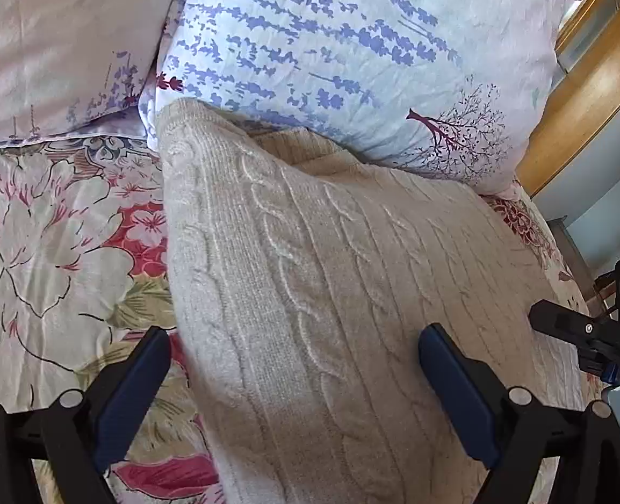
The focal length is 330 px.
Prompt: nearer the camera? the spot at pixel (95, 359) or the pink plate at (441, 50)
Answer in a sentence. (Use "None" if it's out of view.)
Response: None

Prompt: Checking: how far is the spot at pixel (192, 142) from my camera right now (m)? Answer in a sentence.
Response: Judging by eye, the spot at pixel (192, 142) is 0.139 metres from the camera.

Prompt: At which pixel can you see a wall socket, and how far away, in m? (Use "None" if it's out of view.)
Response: None

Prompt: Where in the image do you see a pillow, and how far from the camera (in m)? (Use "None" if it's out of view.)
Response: (352, 26), 0.148 metres

